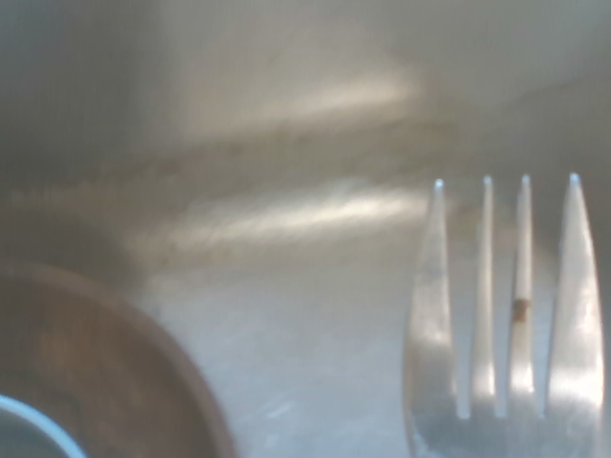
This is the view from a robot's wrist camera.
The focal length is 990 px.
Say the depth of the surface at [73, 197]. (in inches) 16.7
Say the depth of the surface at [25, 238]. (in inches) 16.5
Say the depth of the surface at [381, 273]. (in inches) 16.7
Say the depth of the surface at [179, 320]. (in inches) 16.4
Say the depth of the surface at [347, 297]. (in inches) 16.5
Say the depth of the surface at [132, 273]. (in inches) 16.5
